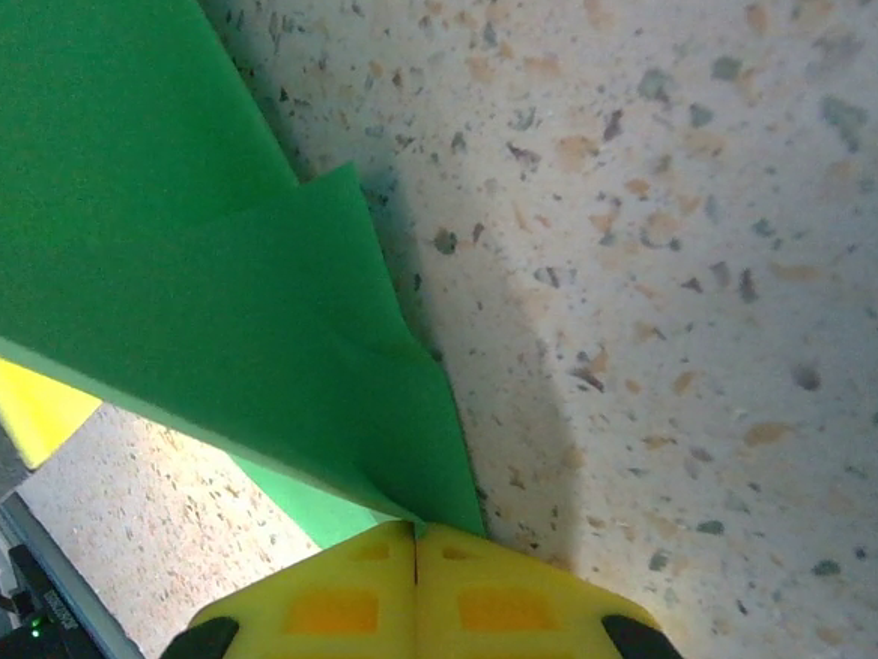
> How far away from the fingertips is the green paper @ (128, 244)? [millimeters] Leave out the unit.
62
